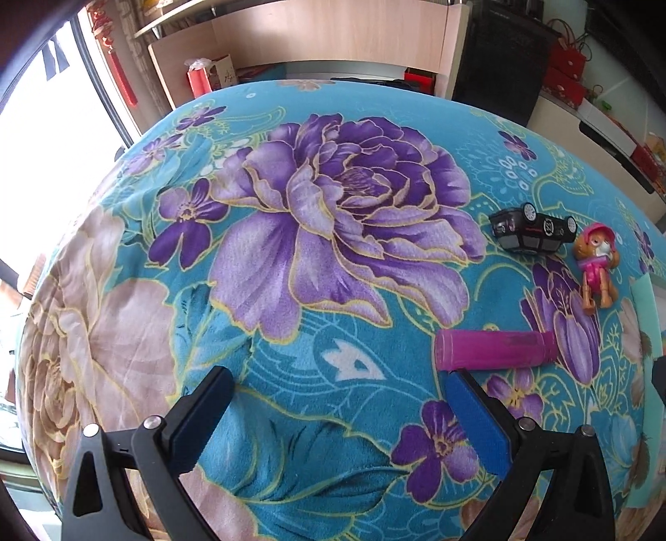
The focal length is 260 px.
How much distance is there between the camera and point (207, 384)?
3.58 inches

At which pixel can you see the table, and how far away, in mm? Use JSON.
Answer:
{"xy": [291, 416], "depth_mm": 104}

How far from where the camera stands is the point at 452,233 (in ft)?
0.473

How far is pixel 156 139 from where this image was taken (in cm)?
21.5

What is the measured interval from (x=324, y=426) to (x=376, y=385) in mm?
30

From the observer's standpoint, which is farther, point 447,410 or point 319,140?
point 319,140

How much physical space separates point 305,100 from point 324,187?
0.160 m

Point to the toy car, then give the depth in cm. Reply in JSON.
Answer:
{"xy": [531, 233], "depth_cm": 11.6}

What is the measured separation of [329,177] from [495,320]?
0.460 feet

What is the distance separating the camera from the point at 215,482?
88mm

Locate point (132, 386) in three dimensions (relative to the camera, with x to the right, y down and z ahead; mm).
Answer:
(-120, 55, 106)

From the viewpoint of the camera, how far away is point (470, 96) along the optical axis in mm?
740

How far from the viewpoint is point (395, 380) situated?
0.110 m

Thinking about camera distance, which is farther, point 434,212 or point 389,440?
point 434,212

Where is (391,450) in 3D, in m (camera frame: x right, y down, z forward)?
(0.024, 0.069, 0.096)

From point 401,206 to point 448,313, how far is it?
7.5cm

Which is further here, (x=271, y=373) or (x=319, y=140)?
(x=319, y=140)

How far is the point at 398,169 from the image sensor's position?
0.168m

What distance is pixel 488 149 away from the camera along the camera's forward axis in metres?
0.179
